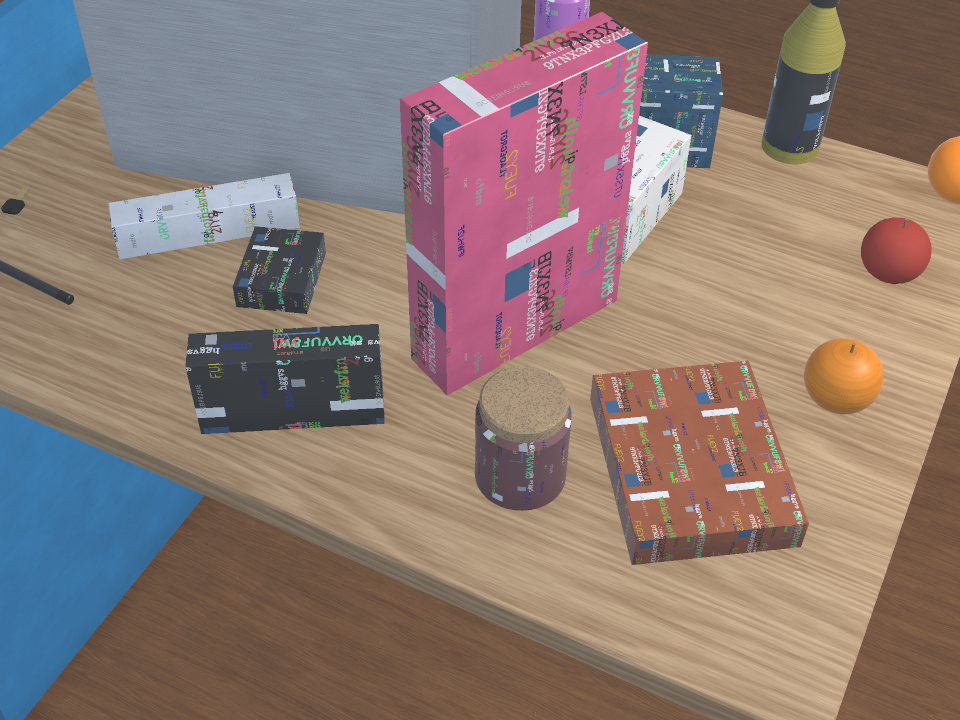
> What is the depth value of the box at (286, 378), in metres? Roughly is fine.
1.1m
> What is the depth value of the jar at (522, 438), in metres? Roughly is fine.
1.0m
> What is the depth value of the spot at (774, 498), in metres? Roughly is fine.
1.1m
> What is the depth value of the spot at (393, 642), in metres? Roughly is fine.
2.0m
